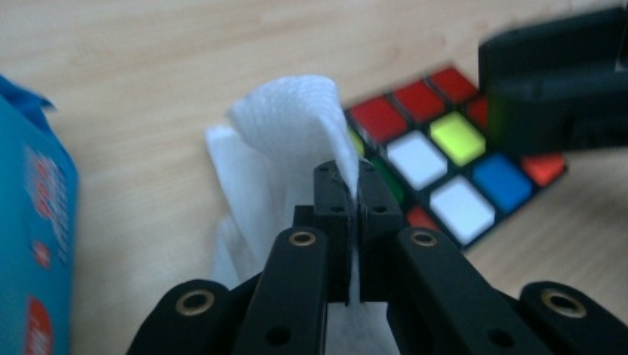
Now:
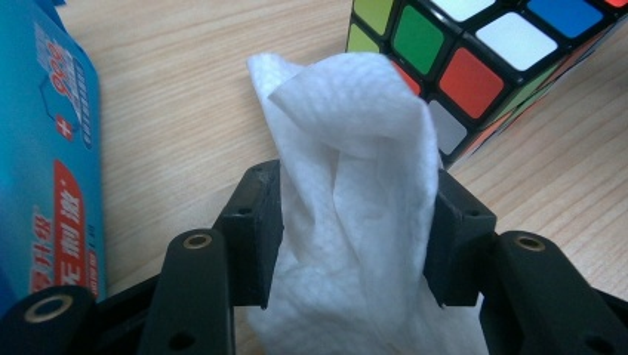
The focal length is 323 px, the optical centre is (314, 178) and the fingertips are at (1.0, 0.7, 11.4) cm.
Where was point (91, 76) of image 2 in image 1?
[72, 178]
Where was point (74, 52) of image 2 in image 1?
[58, 157]
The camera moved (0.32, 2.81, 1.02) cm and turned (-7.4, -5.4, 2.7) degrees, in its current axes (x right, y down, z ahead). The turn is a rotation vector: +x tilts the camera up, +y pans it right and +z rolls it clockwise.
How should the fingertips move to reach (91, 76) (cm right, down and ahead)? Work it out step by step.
In image 1: (72, 178)
Lens distortion: small
With the camera's turn undone = (72, 178) rotated by (7.4, 5.4, -2.7) degrees = (115, 147)
Disparity in y = 147 - 76 = 71 px
Pixels from centre = 147 - 178 = -31 px
Depth = (focal length · move down - pixels from centre · move ahead) / disparity = (323 · 2.81 - (-31) · 1.02) / 71 = (907.63 - (-31.62)) / 71 = 939.25 / 71 = 13.2 cm
Right of the camera = (x - centre x) · depth / focal length = (91 - 314) · 13.2 / 323 = -9.1 cm
Down from the camera = (y - centre y) · depth / focal length = (76 - 178) · 13.2 / 323 = -4.2 cm
Offset = (right, down, depth) - fingertips = (-9.1, -4.2, 13.2) - (1.0, 0.7, 11.4) = (-10.1, -4.9, 1.8) cm
Between the fingers? no
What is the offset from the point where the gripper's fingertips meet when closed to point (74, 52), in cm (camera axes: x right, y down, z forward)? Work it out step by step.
In image 1: (58, 157)
Lens distortion: small
With the camera's turn undone = (58, 157) rotated by (7.4, 5.4, -2.7) degrees = (100, 128)
Disparity in y = 128 - 52 = 76 px
Pixels from centre = 128 - 178 = -50 px
Depth = (focal length · move down - pixels from centre · move ahead) / disparity = (323 · 2.81 - (-50) · 1.02) / 76 = (907.63 - (-51)) / 76 = 958.63 / 76 = 12.6 cm
Right of the camera ≈ -9.5 cm
Down from the camera ≈ -5.0 cm
Offset = (right, down, depth) - fingertips = (-9.5, -5.0, 12.6) - (1.0, 0.7, 11.4) = (-10.5, -5.7, 1.2) cm
Between the fingers? no
